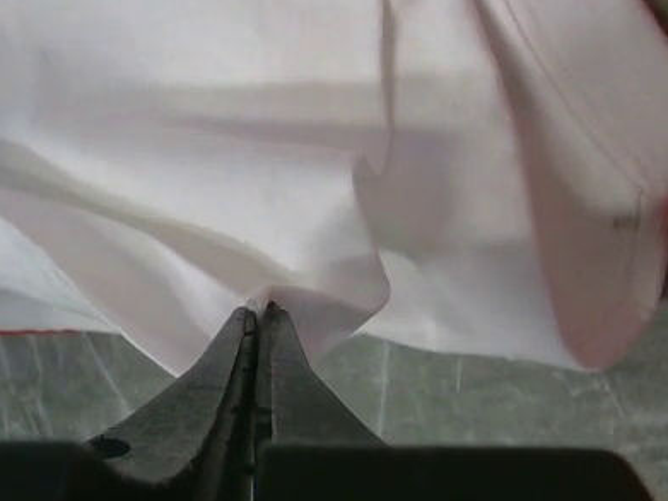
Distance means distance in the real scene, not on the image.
The Euclidean distance from the spot at (357, 24) to the spot at (221, 123) measures 0.050 meters.
Seen from the camera, the spot at (11, 431) lies at a depth of 0.366 meters.
Of the spot at (89, 139) and the spot at (357, 24), the lower depth value goes to the spot at (357, 24).
The distance between the lens and the spot at (221, 123) is 0.196 meters.
The distance between the lens and the spot at (17, 378) is 0.339 meters.
The spot at (530, 106) lies at a distance from the spot at (89, 139) of about 0.134 meters.
From the spot at (316, 390) to the spot at (17, 378) it is 0.295 meters.
The distance from the camera to the spot at (316, 390) is 0.097 meters.
